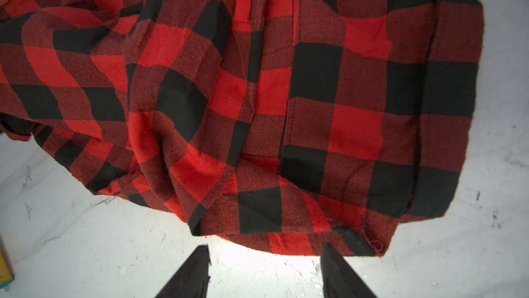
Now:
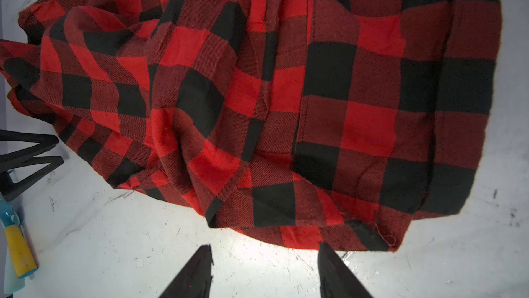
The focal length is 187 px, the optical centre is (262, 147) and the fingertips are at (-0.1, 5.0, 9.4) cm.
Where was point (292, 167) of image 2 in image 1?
[279, 172]
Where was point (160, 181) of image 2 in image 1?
[143, 187]
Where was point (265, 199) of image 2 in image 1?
[251, 205]
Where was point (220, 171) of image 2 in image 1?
[204, 176]
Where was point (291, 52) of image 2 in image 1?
[277, 53]
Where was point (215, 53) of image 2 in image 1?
[197, 52]
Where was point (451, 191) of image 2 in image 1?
[436, 194]
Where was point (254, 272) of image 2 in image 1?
[242, 278]
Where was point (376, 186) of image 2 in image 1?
[364, 190]
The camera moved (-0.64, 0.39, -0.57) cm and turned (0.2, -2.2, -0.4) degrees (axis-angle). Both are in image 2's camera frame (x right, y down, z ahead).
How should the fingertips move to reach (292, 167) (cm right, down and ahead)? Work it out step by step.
In image 1: (279, 172)
Lens distortion: small
With the camera's turn undone = (279, 172) rotated by (-0.2, 2.2, 0.4) degrees = (286, 173)
Disparity in x = 286 − 292 = -6 px, too small to triangulate
Depth by eye ≈ 18.5 cm
Right of the camera = (x − centre x) × depth / focal length = (292 − 262) × 18.5 / 187 = 3.0 cm
Down from the camera = (y − centre y) × depth / focal length = (167 − 147) × 18.5 / 187 = 2.0 cm
Offset = (right, down, depth) − fingertips = (3.0, 2.0, 18.5) − (-0.1, 5.0, 9.4) = (3.1, -3.0, 9.1) cm
Would closing now pinch that exact spot? no
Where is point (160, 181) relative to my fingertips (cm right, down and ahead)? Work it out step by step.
In image 1: (143, 187)
Lens distortion: small
With the camera's turn undone = (143, 187) rotated by (-0.2, 2.2, 0.4) degrees = (153, 186)
Disparity in x = 153 − 160 = -7 px, too small to triangulate
Depth by eye ≈ 21.9 cm
Right of the camera ≈ -11.9 cm
Down from the camera ≈ 3.8 cm
Offset = (right, down, depth) − fingertips = (-11.9, 3.8, 21.9) − (-0.1, 5.0, 9.4) = (-11.8, -1.2, 12.5) cm
Would closing now pinch that exact spot? no
